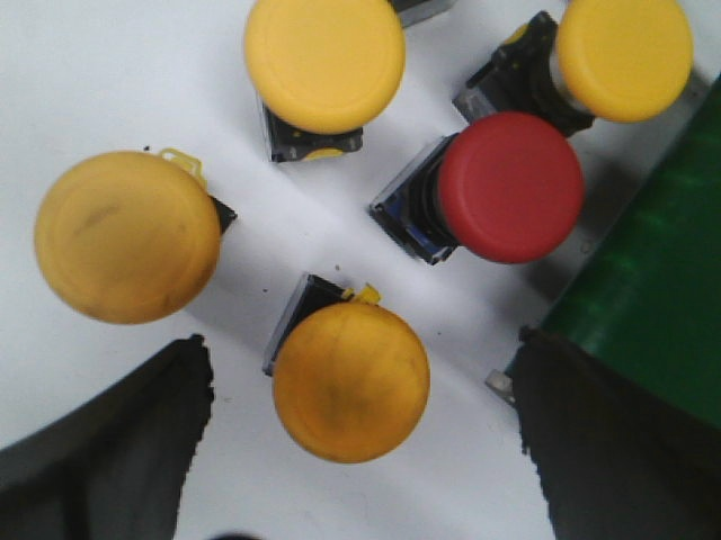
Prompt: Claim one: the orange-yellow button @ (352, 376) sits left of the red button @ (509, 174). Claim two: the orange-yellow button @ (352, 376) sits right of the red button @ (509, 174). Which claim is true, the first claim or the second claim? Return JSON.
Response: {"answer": "the first claim"}

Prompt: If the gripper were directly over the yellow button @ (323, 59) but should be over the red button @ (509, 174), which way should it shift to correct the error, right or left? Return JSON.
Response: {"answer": "right"}

